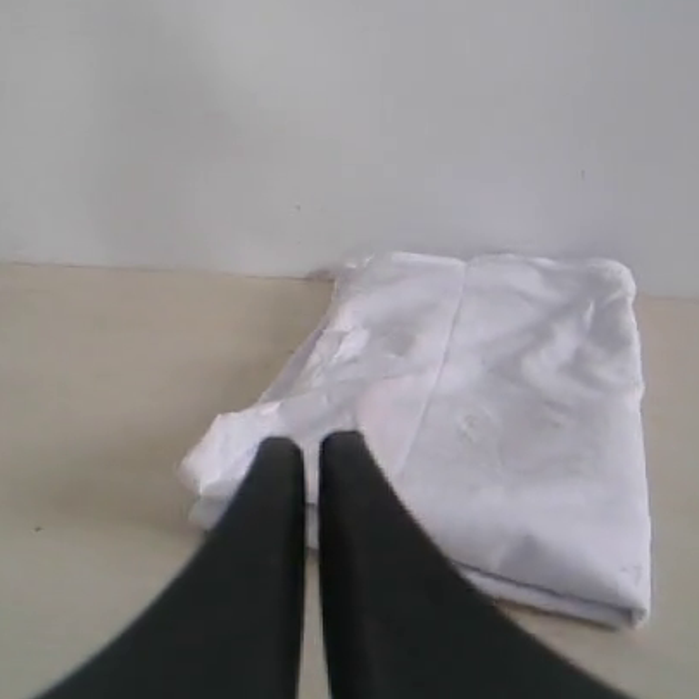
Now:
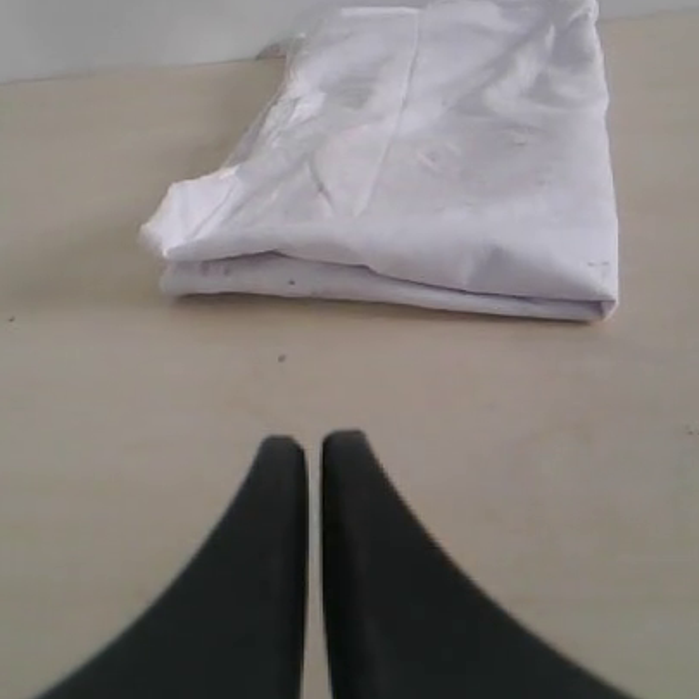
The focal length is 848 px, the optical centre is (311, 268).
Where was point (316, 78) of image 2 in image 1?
[362, 315]
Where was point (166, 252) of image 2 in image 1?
[202, 489]
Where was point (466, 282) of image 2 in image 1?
[497, 566]
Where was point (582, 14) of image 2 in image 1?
[620, 297]
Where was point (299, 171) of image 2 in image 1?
[340, 418]
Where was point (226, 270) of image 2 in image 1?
hidden
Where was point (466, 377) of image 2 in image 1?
hidden
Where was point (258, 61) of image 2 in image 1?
[306, 282]
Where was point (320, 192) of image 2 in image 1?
hidden
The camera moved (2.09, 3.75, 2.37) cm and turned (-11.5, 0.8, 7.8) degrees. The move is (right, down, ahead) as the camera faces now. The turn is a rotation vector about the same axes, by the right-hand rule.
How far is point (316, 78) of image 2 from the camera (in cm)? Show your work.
Match in image 1: (362, 315)
Lens distortion: small
With the camera's turn undone = (362, 315) rotated by (11.5, -0.8, -7.8) degrees = (345, 138)
Parallax in y = 138 − 78 = 60 px
Pixels from centre = 138 − 268 = -130 px
Depth = (focal length × move down − pixels from centre × move ahead) ÷ parallax = (848 × 3.75 − (-130) × 2.37) ÷ 60 = (3180 − (-308.1)) ÷ 60 = 3488.1 ÷ 60 = 58.1 cm
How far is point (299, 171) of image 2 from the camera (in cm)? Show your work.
Match in image 1: (340, 418)
Lens distortion: small
With the camera's turn undone = (340, 418) rotated by (11.5, -0.8, -7.8) degrees = (336, 242)
Parallax in y = 242 − 171 = 71 px
Pixels from centre = 242 − 268 = -26 px
Depth = (focal length × move down − pixels from centre × move ahead) ÷ parallax = (848 × 3.75 − (-26) × 2.37) ÷ 71 = (3180 − (-61.62)) ÷ 71 = 3241.62 ÷ 71 = 45.7 cm
